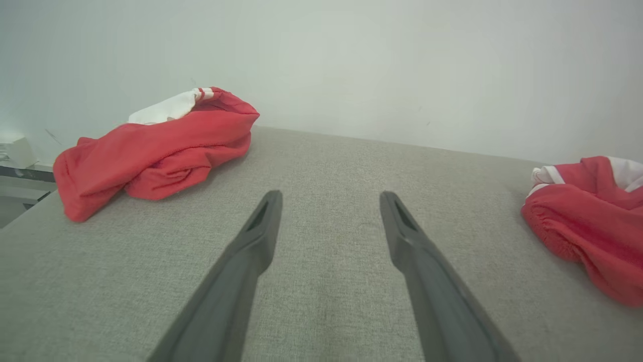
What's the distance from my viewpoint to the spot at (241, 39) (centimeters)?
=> 52.6 cm
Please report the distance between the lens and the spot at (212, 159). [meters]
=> 0.272 m
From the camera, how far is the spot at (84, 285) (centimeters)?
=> 18.1 cm
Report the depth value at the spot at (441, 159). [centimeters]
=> 39.9 cm
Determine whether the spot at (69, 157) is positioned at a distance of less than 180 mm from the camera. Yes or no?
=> No
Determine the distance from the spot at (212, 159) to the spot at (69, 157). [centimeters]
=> 19.0 cm
